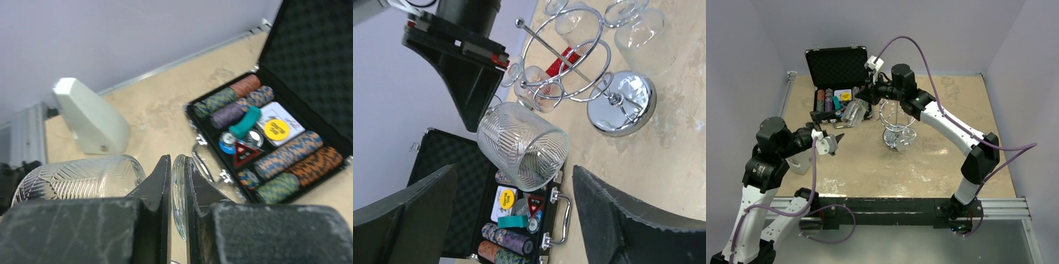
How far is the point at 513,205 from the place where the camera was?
0.598m

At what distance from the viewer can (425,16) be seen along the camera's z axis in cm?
19.6

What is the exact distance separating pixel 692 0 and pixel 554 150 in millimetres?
481

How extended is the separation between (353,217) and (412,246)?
0.083ft

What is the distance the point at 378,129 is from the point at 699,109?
708mm

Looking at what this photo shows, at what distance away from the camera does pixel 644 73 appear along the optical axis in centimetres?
37.0

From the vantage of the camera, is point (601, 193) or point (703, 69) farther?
point (703, 69)

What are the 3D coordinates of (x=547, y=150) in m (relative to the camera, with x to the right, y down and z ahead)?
(0.018, 0.019, 0.245)

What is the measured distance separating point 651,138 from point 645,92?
0.093 meters

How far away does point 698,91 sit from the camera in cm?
42.3

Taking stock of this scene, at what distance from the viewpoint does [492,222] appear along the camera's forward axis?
0.622 metres

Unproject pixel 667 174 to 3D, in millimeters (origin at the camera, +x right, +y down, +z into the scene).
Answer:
(237, 73, 413)

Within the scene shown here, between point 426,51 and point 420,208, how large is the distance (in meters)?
0.170

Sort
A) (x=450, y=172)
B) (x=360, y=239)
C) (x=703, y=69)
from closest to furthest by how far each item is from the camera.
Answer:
(x=360, y=239) < (x=450, y=172) < (x=703, y=69)

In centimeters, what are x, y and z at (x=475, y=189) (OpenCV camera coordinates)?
(-14.7, 15.7, 65.3)

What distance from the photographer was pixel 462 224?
62.3cm

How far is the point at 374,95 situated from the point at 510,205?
1.448 feet

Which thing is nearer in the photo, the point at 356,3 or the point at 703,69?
the point at 356,3

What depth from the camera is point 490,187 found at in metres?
0.662

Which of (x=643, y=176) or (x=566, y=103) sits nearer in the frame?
(x=643, y=176)

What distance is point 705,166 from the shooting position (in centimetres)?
38.0

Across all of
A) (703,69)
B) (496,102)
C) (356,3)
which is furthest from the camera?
(496,102)

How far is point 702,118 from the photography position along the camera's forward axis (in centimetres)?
40.6
